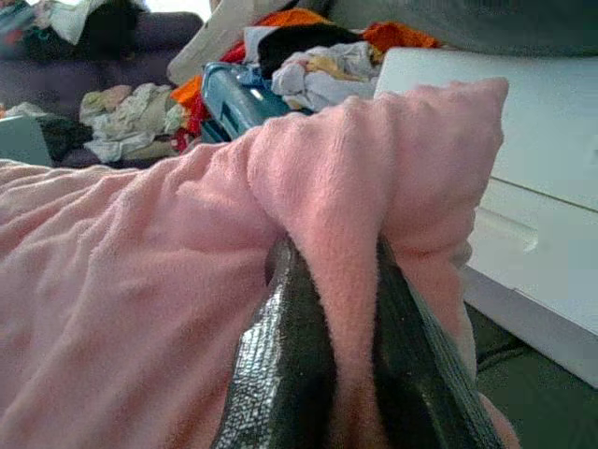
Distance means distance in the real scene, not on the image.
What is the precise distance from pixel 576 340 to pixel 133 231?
0.430 meters

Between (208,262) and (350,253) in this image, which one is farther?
(208,262)

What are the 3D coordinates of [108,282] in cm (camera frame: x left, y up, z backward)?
(5.0, -1.5, -9.9)

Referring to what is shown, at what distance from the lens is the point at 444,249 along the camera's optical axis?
118mm

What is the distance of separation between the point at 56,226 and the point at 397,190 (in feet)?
0.386

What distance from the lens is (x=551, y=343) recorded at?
0.398 m

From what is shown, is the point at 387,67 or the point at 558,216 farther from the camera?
the point at 387,67

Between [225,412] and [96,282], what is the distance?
0.201 ft

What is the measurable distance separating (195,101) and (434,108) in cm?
94.8

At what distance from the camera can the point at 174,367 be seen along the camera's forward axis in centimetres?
8.8

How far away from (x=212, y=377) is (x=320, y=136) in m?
0.065

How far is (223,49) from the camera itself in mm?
1290

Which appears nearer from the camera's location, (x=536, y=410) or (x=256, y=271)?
(x=256, y=271)

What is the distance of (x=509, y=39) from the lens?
1.048 feet

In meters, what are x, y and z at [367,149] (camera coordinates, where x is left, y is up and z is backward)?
(-0.018, 0.019, -0.098)

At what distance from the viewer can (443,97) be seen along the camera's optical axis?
134 mm

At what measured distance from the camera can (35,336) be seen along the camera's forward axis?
0.345 ft

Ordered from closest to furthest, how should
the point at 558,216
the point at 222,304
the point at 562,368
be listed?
1. the point at 222,304
2. the point at 558,216
3. the point at 562,368

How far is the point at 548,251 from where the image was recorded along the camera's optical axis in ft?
1.088

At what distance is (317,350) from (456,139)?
89 mm

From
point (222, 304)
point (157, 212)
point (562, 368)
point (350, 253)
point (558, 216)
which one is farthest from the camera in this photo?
point (562, 368)

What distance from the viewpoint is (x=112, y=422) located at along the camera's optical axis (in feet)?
0.269

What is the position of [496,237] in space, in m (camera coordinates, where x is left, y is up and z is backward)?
(-0.190, -0.013, -0.366)
